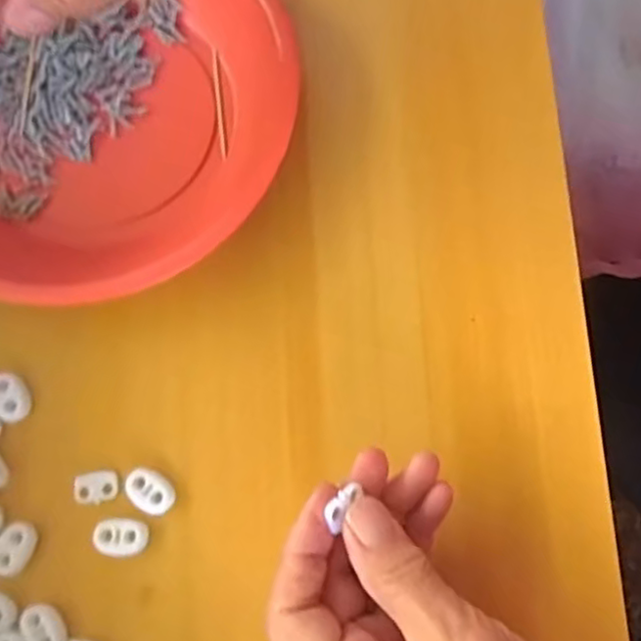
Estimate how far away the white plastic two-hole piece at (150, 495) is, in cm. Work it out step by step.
Endpoints: (123, 491), (175, 491)
Physical span ≈ 2.2 cm
Apparent span = 175 - 123 = 52 px
Focal length ≈ 680 px
Depth = focal length × physical span / apparent span = 680 × 2.2 / 52 = 28.8 cm
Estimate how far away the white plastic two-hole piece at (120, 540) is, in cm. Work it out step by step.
Endpoints: (91, 537), (149, 537)
Physical span ≈ 2.4 cm
Apparent span = 149 - 91 = 58 px
Depth = focal length × physical span / apparent span = 680 × 2.4 / 58 = 28.1 cm
